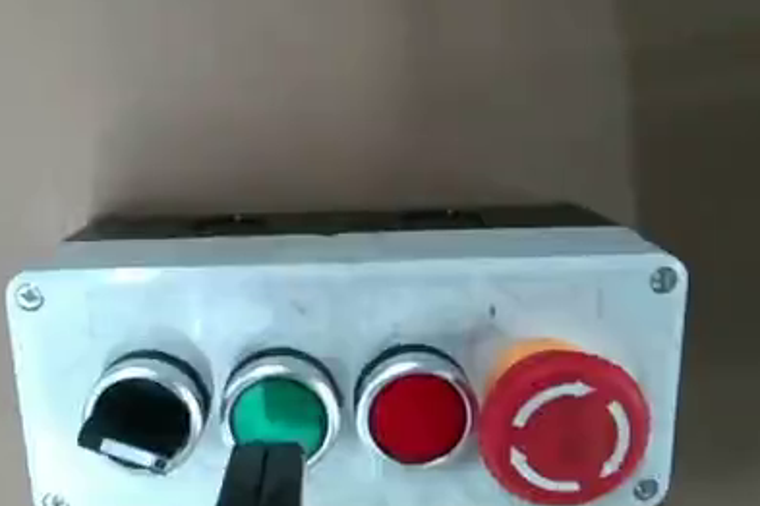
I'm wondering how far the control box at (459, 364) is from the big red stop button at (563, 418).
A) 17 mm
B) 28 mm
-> B
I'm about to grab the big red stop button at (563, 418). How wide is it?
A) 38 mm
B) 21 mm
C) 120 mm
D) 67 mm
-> A
